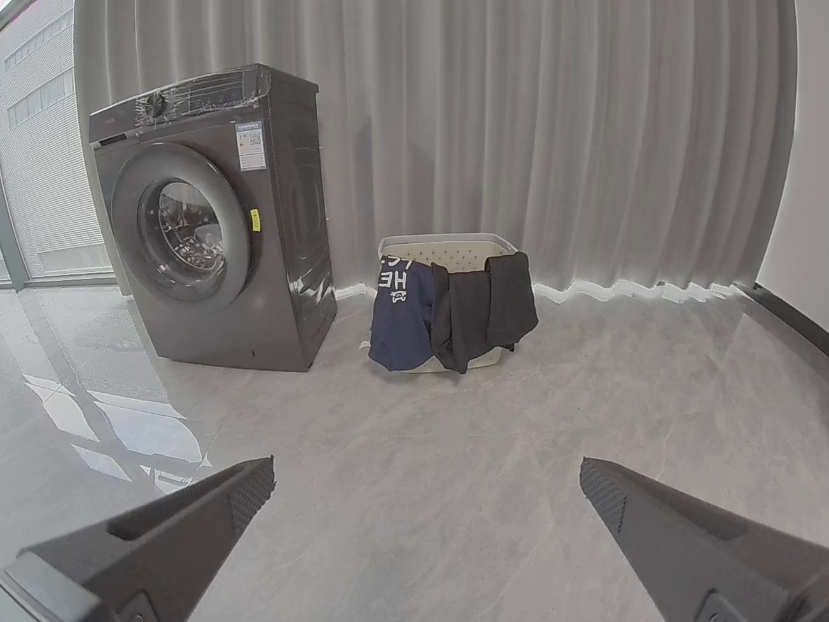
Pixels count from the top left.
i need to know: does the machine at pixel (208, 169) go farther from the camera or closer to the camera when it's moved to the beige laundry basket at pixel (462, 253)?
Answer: Farther
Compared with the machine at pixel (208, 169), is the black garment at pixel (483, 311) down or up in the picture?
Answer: Down
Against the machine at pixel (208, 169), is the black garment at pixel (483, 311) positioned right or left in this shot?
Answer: Right
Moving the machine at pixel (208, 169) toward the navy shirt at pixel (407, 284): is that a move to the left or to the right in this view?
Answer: Right
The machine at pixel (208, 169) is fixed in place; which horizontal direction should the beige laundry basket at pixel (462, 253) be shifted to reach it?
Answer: Left
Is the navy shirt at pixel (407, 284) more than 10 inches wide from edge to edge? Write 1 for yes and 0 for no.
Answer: 0
